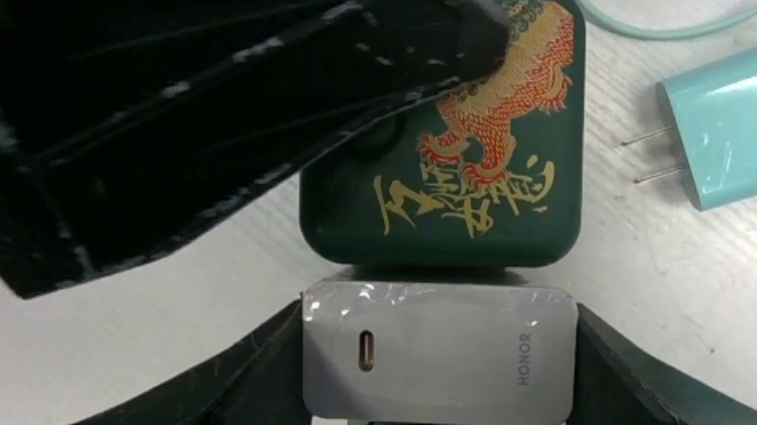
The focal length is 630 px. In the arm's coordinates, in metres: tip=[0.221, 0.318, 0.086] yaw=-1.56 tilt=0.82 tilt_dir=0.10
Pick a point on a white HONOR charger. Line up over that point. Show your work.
White HONOR charger: at (440, 357)
Where the gripper would land: (438, 317)
Error right in the image ≈ 0.003 m
Error up in the image ≈ -0.004 m
Image right, in the arm's axes = (cos(yaw), sin(yaw)) = (cos(-1.56), sin(-1.56)) = (0.011, -1.000)
Image up, in the arm's axes = (-sin(yaw), cos(yaw)) = (1.000, 0.011)
Move = error right · image right + error up · image up = 0.003 · (0.011, -1.000) + (-0.004) · (1.000, 0.011) = (-0.004, -0.003) m
New position = tip + move = (0.221, 0.318) + (-0.004, -0.003) = (0.217, 0.315) m
Distance to move = √((-0.004)² + (-0.003)²) = 0.005 m
Lined up before the move (within 0.02 m)? 0.005 < 0.02, so yes
